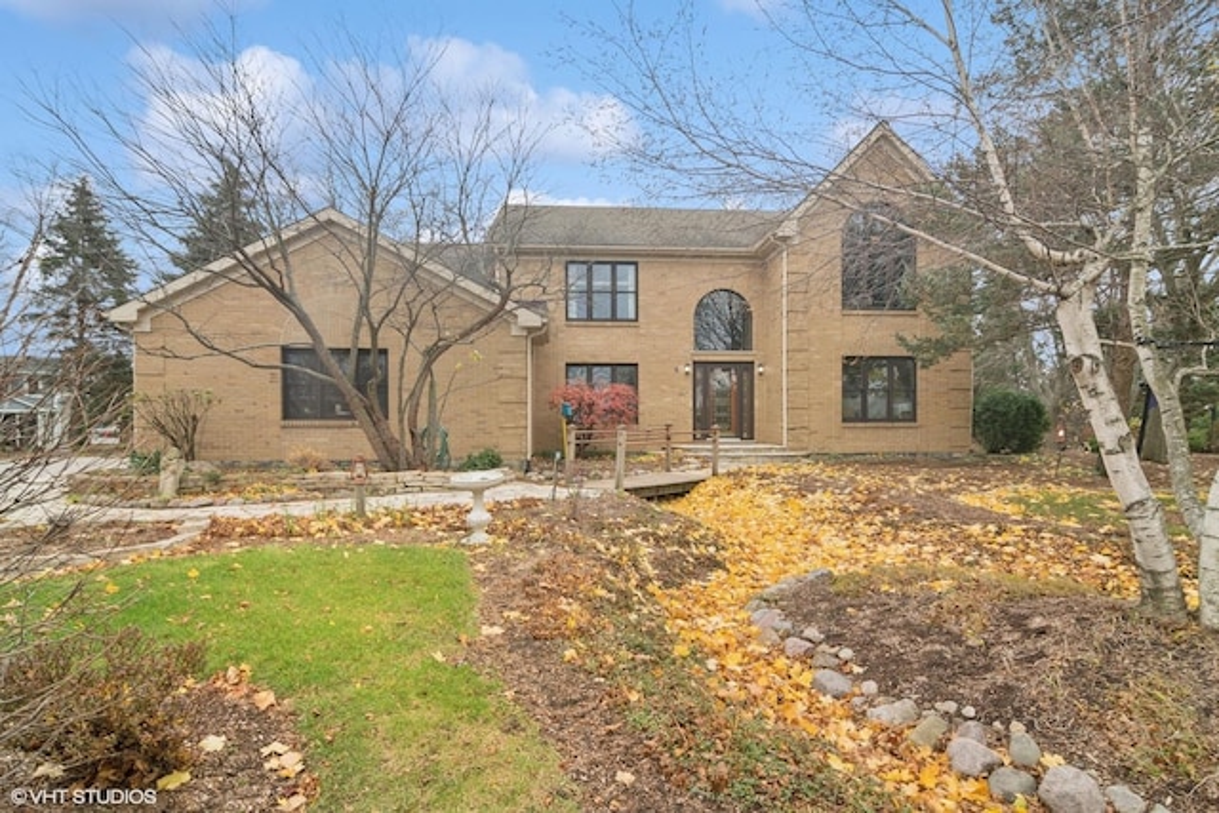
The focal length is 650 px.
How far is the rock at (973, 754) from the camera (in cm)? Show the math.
Opposite edges: (949, 742), (998, 766)
True size ~ 28.7 cm
Apparent size = sqrt((998 - 949)**2 + (766 - 742)**2) = 55 px
Depth = focal length * true size / apparent size = 650 * 28.7 / 55 = 339.2 cm
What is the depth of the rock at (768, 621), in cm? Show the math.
Opposite edges: (751, 615), (791, 625)
True size ~ 33.7 cm
Apparent size = sqrt((791 - 751)**2 + (625 - 615)**2) = 41 px
Depth = focal length * true size / apparent size = 650 * 33.7 / 41 = 534.3 cm
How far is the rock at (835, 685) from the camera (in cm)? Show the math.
Opposite edges: (812, 677), (852, 690)
True size ~ 27.4 cm
Apparent size = sqrt((852 - 812)**2 + (690 - 677)**2) = 42 px
Depth = focal length * true size / apparent size = 650 * 27.4 / 42 = 424.0 cm
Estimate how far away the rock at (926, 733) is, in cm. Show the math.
Opposite edges: (941, 715), (916, 746)
True size ~ 22.1 cm
Apparent size = sqrt((941 - 916)**2 + (746 - 715)**2) = 40 px
Depth = focal length * true size / apparent size = 650 * 22.1 / 40 = 359.1 cm
